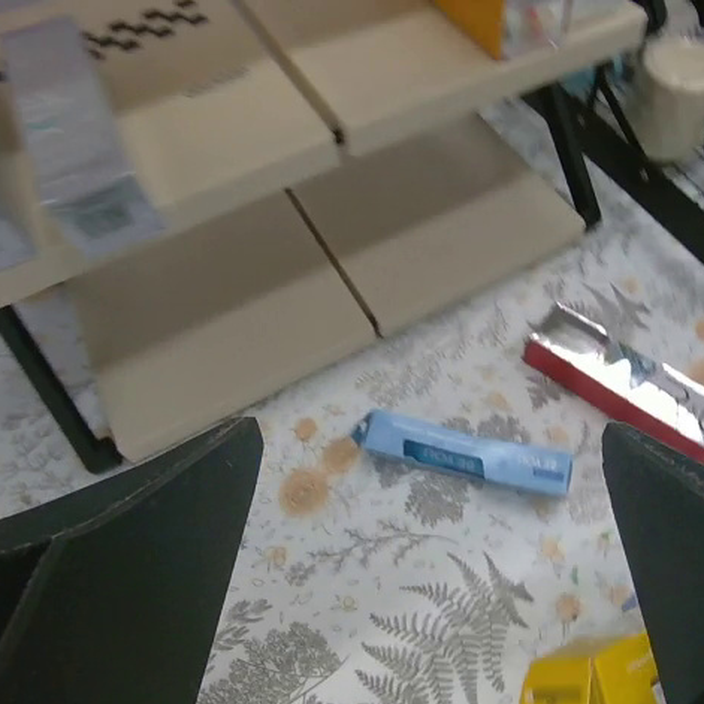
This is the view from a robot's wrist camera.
does the tool need to go right to center on the light blue carton at pixel [534, 470]
Answer yes or no. -> yes
How far in the gripper's pointing direction does the light blue carton at pixel [534, 470] lie beyond the fingertips? Reply in plain English. -> Along the gripper's pointing direction, the light blue carton at pixel [534, 470] lies ahead of the fingertips by 13.9 centimeters.
